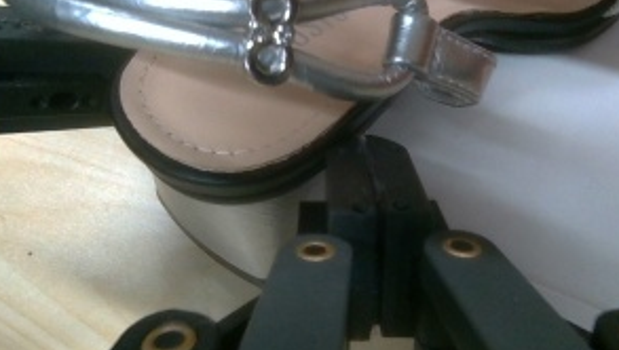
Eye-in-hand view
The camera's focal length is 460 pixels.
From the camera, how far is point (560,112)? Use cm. 15.6 cm.
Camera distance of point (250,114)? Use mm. 97 mm.
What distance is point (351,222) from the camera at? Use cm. 7.6 cm.
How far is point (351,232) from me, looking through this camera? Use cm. 7.7 cm.
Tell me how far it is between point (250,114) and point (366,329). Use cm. 4.8 cm.
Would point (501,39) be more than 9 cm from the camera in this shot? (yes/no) Yes.
